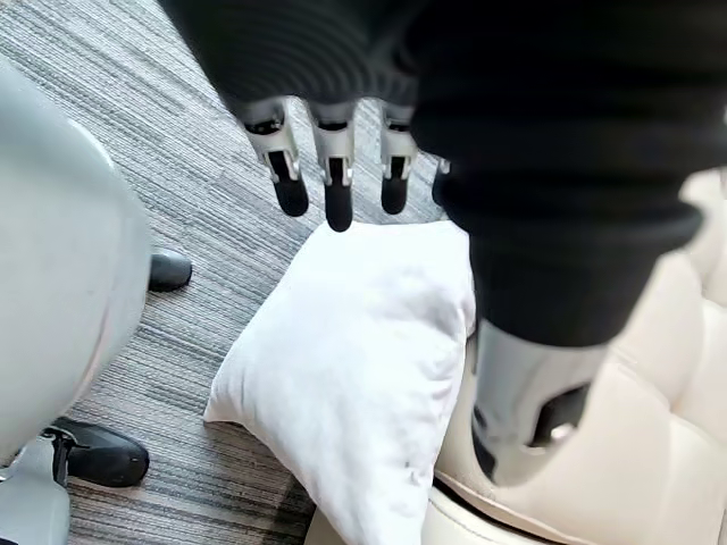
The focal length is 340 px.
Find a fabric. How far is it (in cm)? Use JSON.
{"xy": [342, 374], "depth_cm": 35.7}
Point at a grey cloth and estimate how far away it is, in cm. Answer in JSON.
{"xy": [109, 61], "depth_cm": 49.3}
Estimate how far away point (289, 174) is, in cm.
15.3
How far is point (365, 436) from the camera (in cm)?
32.2
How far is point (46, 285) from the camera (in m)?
0.150
